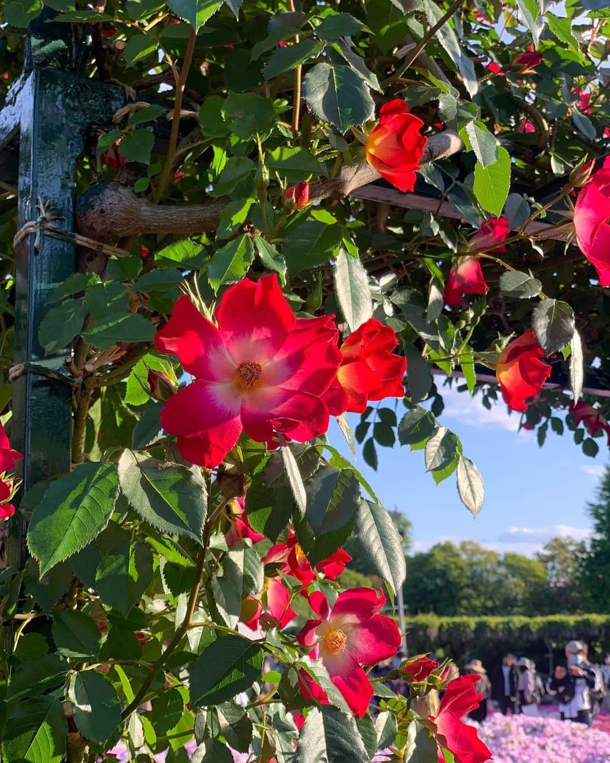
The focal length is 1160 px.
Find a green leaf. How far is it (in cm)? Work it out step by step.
Position in the image: (72, 512)
Endpoints: (36, 558), (111, 464)
Size in pixels = √((111 − 36)² + (558 − 464)²) = 120 px
Real size ≈ 5.6 cm
Depth = focal length × real size / size in pixels = 1160 × 5.6 / 120 = 54.1 cm
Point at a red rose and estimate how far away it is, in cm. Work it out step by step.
Position in the image: (248, 371)
Endpoints: (169, 432), (326, 316)
Size in pixels = √((326 − 169)² + (432 − 316)²) = 195 px
Real size ≈ 9.5 cm
Depth = focal length × real size / size in pixels = 1160 × 9.5 / 195 = 56.5 cm
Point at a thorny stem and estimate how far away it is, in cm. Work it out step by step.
Position in the image: (176, 117)
Endpoints: (158, 202), (193, 28)
Size in pixels = √((193 − 158)² + (202 − 28)²) = 177 px
Real size ≈ 11.2 cm
Depth = focal length × real size / size in pixels = 1160 × 11.2 / 177 = 73.4 cm
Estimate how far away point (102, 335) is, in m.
0.615
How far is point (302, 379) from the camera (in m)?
0.570
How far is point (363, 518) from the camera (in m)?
0.600
